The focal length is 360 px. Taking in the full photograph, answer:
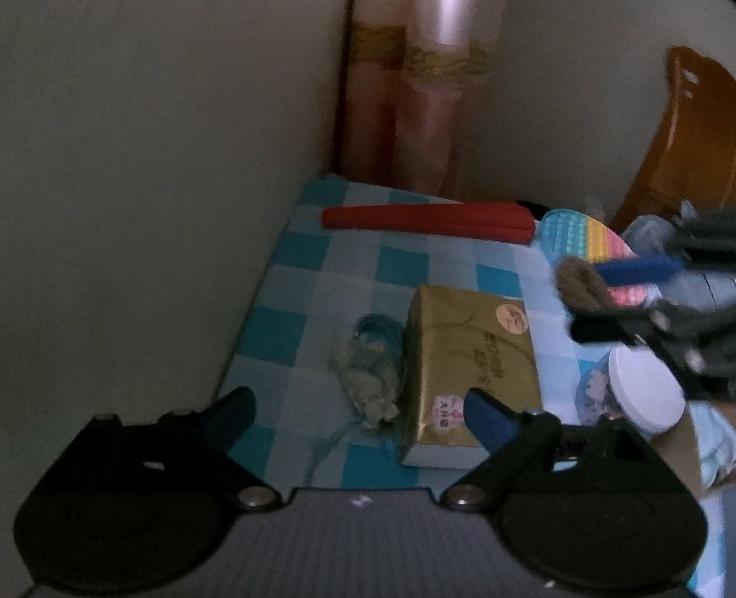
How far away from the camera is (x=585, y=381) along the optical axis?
280 millimetres

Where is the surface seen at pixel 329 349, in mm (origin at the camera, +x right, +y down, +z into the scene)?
(-33, 43, 297)

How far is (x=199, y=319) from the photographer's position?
0.725 ft

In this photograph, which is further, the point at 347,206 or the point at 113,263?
the point at 347,206

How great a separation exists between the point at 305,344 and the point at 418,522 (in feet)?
0.840

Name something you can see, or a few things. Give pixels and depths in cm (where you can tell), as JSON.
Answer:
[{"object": "scrunchie", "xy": [579, 285], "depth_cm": 13.6}, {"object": "orange chair", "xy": [699, 130]}, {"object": "gold box", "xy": [469, 369], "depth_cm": 22.8}, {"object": "white-lidded jar", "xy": [646, 387], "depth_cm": 21.8}, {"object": "rainbow bubble toy", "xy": [584, 234], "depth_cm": 45.0}, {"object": "curtain", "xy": [427, 106], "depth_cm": 43.4}]

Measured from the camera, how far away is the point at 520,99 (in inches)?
34.53

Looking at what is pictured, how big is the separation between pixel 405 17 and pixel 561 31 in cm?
68.3

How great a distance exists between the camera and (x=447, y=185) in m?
0.629

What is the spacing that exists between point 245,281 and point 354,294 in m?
0.104

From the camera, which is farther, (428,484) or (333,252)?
(333,252)

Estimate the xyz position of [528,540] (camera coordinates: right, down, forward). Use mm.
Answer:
(26, 38, 42)

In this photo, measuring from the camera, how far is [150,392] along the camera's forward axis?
16.7 centimetres

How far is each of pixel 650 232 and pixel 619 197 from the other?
0.274 metres

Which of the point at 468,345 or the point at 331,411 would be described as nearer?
the point at 468,345

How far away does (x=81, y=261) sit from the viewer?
102 mm

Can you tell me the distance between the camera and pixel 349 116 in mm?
529

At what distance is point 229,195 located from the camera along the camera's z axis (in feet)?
0.755
